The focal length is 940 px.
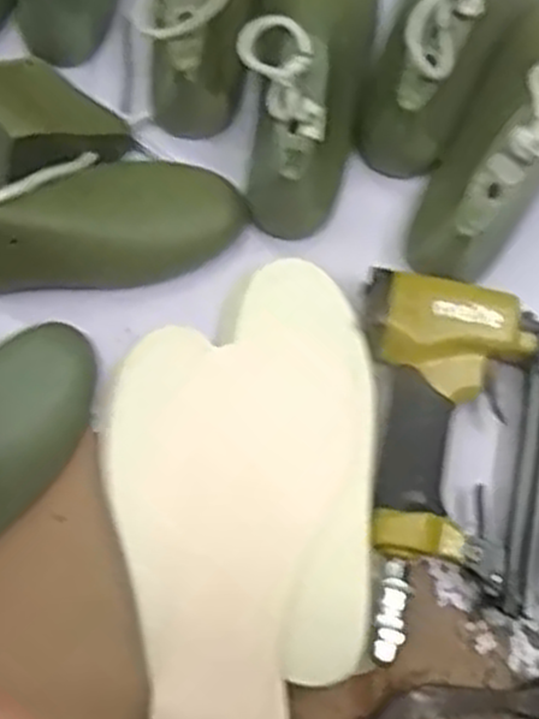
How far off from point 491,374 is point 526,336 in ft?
0.113

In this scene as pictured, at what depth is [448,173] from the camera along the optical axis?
62.5cm

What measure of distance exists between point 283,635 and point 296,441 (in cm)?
11.3

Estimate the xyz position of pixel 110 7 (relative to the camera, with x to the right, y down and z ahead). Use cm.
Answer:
(-11.2, -24.5, 66.1)

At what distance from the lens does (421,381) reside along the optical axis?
1.886 feet

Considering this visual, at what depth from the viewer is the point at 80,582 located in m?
0.563

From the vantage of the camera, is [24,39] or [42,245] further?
[24,39]

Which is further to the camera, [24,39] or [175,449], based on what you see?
[24,39]

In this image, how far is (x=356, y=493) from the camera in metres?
0.551

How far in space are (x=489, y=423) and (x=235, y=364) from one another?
0.535 feet

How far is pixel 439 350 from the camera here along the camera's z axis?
57.6 centimetres

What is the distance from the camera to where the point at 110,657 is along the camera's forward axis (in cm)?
55.2

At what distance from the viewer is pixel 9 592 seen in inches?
21.92

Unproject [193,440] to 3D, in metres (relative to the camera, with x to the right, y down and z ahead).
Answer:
(-0.047, 0.050, 0.567)

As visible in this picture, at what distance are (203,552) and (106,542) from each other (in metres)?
0.065

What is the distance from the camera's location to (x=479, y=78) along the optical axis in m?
0.629

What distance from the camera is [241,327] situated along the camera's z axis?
1.900ft

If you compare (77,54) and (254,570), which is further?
(77,54)

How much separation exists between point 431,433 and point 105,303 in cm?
22.5

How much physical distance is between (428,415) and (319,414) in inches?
2.65

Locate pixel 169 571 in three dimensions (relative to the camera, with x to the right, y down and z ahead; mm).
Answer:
(-59, 126, 546)
